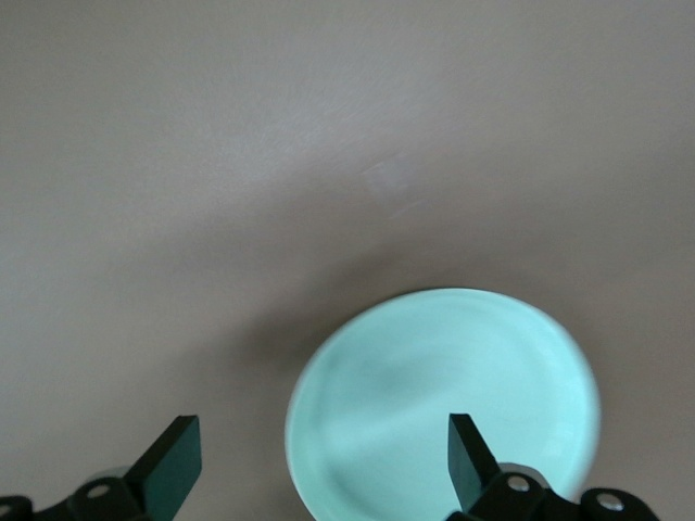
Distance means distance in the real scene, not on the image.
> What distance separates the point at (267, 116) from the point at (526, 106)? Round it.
The actual distance between the point at (267, 116) and the point at (526, 106) is close to 14 cm.
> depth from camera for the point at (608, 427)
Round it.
The image puts the point at (608, 427) at a depth of 28 cm.
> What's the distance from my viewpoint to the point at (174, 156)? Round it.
The distance between the lens and the point at (174, 156) is 22 cm.
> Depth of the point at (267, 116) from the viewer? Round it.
The distance from the camera to the point at (267, 116) is 22 cm.
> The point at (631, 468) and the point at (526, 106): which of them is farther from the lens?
Seen from the camera, of the point at (631, 468) and the point at (526, 106) the further one is the point at (631, 468).
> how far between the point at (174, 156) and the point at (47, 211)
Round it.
The real-world distance between the point at (174, 156) and the point at (47, 211) is approximately 7 cm.
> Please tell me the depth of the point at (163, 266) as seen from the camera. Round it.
In this image, the depth of the point at (163, 266) is roughly 23 cm.
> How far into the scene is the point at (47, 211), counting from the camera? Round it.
From the viewpoint of this photo, the point at (47, 211) is 22 cm away.
